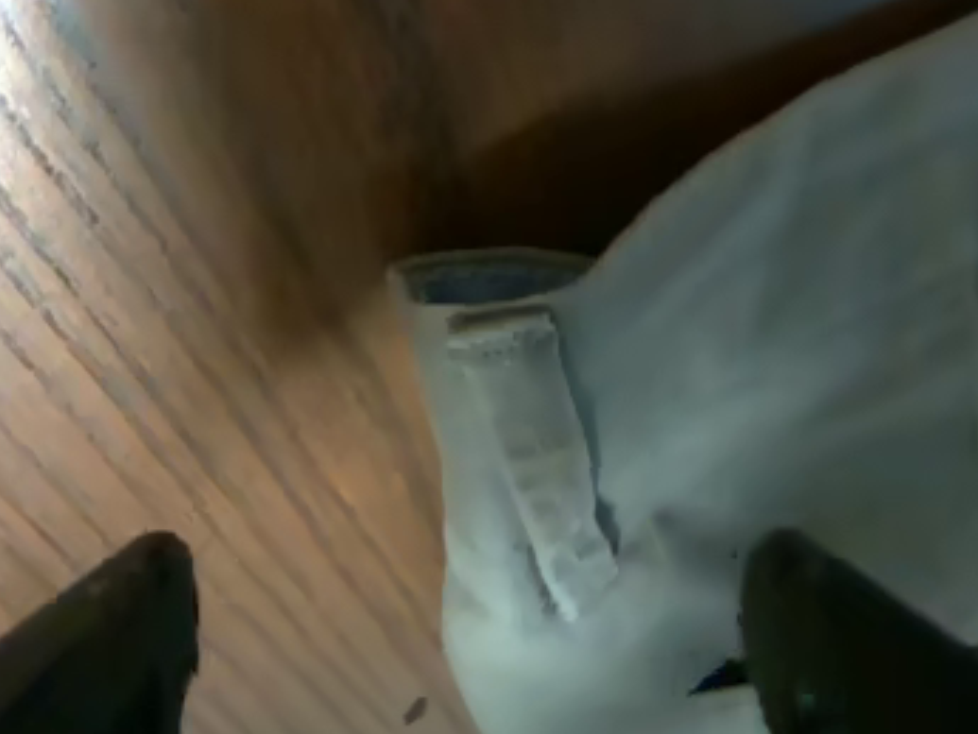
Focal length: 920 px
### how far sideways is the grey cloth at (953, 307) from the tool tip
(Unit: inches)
About 2.8 in to the right, I think.

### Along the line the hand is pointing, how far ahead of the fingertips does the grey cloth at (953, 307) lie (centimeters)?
About 4.6 cm.

